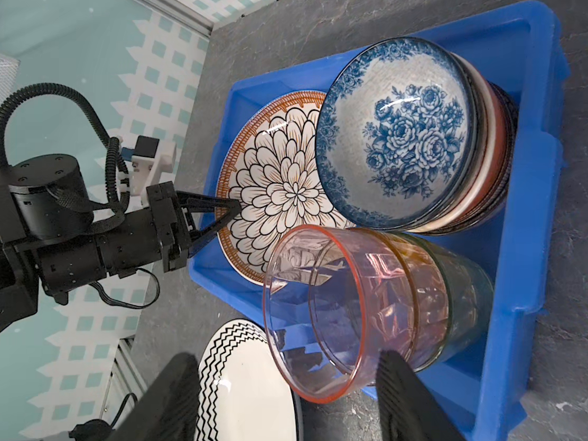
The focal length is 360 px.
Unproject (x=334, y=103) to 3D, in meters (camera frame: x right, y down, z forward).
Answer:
(0.031, -0.085, 0.264)

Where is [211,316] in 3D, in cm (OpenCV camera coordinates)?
(-13.3, 13.9, 58.7)

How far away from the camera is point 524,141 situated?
0.195m

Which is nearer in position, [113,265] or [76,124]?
[113,265]

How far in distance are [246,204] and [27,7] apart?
60.1cm

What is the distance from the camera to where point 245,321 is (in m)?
0.470

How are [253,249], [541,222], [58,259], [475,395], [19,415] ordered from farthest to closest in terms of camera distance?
1. [19,415]
2. [253,249]
3. [58,259]
4. [475,395]
5. [541,222]

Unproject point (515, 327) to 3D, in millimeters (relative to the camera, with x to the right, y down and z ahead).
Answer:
(113, 50, 192)

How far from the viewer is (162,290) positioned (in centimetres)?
73.7

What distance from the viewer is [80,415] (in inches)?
32.97

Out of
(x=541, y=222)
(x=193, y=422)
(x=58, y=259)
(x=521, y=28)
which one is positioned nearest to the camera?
(x=193, y=422)

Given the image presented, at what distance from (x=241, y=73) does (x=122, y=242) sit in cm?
40.3

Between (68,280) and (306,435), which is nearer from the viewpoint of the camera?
(68,280)

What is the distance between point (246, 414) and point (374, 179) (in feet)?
1.111

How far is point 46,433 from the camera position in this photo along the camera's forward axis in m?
0.802

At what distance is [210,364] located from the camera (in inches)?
20.24

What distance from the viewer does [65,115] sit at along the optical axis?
0.698 metres

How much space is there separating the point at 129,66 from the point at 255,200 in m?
0.545

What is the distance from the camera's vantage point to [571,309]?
0.830 feet

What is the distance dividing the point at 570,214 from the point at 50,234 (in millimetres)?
420

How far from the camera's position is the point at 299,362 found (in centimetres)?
20.5

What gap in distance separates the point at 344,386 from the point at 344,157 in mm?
156

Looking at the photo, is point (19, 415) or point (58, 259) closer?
point (58, 259)
